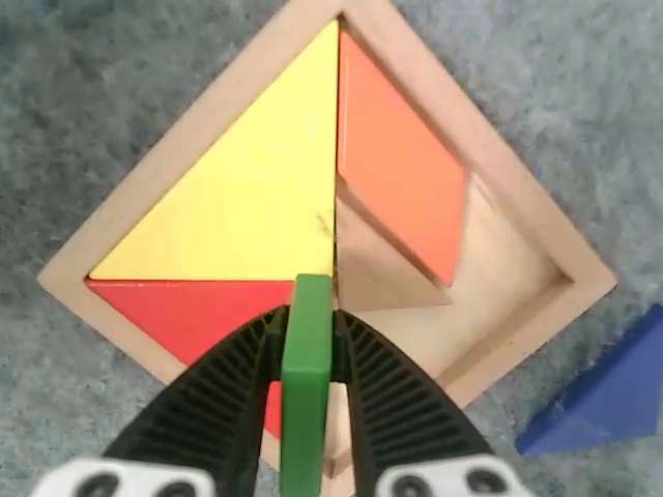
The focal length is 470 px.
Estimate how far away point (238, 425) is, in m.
0.088
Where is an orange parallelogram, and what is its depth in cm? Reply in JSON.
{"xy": [398, 171], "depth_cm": 14.1}
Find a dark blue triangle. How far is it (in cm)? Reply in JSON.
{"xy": [605, 399], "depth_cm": 17.0}
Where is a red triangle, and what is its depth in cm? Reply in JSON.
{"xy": [175, 310], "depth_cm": 14.7}
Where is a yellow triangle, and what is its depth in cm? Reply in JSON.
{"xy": [242, 202], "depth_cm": 13.9}
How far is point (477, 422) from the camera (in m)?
0.179
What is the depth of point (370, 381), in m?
0.100
